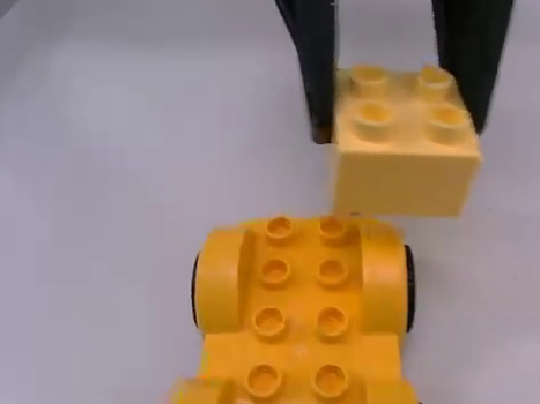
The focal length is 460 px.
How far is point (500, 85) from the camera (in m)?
0.220
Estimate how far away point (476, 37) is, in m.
0.102
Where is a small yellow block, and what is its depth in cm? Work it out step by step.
Position in the image: (408, 157)
Edges: (336, 139), (478, 141)
Span in pixels = sqrt((478 - 336)**2 + (141 - 139)**2) = 142 px
True span ~ 3.1 cm
Distance from the camera = focal length * true span / span in pixels = 460 * 3.1 / 142 = 10.0 cm
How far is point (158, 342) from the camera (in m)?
0.142
